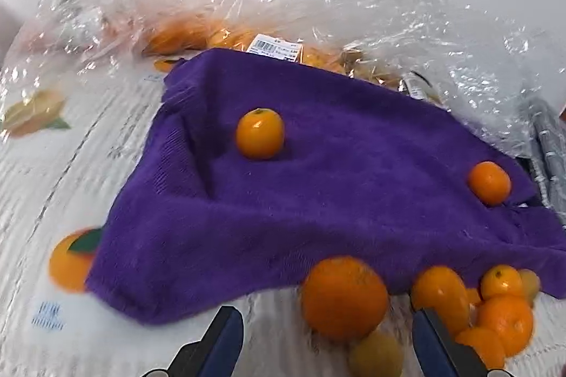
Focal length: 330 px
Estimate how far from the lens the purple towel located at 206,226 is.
Looks like 13.3 cm.
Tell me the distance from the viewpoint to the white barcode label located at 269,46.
33.2 cm or so.
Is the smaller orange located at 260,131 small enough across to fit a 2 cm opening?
No.
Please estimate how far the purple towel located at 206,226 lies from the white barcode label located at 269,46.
It's about 28.6 cm.
